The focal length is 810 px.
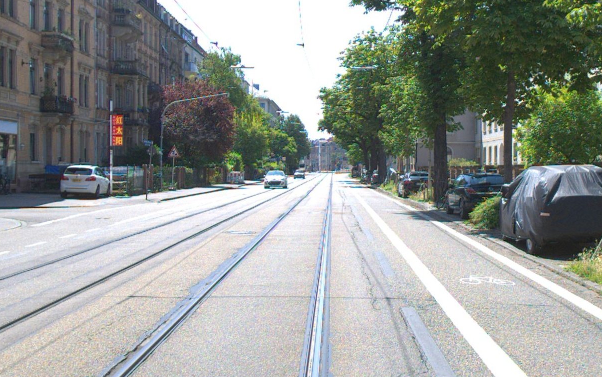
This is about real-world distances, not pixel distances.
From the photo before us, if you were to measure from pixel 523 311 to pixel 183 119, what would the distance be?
2362 inches

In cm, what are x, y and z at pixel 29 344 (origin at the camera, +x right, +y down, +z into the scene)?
(-237, 130, 733)

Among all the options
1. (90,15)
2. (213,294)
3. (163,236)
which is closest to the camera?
(213,294)

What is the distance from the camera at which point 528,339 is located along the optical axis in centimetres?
769

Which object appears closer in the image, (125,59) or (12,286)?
(12,286)

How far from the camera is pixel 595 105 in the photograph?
39.6 metres

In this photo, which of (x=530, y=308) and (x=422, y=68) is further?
(x=422, y=68)

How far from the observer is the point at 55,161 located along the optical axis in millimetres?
51407

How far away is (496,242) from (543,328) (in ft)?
34.8

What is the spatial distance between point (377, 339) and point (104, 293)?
13.9 feet

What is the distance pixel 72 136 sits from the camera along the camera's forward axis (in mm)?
54492

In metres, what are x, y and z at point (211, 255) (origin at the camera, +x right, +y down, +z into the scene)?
(-1.61, 1.15, 14.85)

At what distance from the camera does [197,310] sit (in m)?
9.02

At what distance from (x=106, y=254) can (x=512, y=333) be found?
8934mm

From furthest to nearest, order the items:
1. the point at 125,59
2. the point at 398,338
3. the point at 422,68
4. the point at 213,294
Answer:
the point at 125,59 > the point at 422,68 > the point at 213,294 > the point at 398,338

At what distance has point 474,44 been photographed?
1993cm

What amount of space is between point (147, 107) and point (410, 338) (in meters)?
61.7

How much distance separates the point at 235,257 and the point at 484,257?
15.1ft

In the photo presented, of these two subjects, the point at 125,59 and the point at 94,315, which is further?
the point at 125,59

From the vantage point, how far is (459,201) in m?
26.2

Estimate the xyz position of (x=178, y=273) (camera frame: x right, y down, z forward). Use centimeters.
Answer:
(-180, 120, 1217)

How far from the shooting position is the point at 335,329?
8.01 metres

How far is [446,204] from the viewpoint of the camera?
28.4 meters
